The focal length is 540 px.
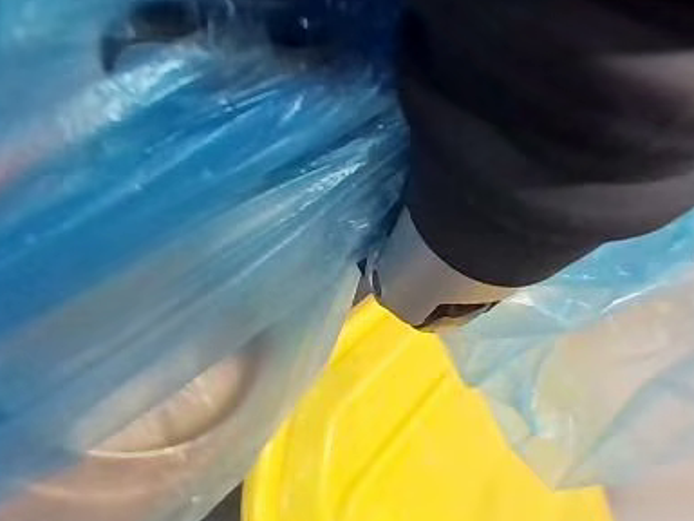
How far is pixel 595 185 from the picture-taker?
0.234ft

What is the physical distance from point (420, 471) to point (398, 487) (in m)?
0.018

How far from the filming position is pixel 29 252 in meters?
0.113

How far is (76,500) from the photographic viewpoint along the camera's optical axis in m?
0.139

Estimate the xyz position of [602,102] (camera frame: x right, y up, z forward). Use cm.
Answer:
(3.0, 1.9, 6.1)

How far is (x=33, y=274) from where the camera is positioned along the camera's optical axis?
11.0cm

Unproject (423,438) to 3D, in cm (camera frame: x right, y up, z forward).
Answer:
(4.4, -10.1, 31.5)

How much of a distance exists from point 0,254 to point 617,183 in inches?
4.44

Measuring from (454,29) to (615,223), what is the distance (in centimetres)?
3.6

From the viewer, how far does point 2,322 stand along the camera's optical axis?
0.365 ft

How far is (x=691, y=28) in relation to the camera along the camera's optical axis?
0.056m

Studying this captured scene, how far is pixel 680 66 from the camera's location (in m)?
0.059

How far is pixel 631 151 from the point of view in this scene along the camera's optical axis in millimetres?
65
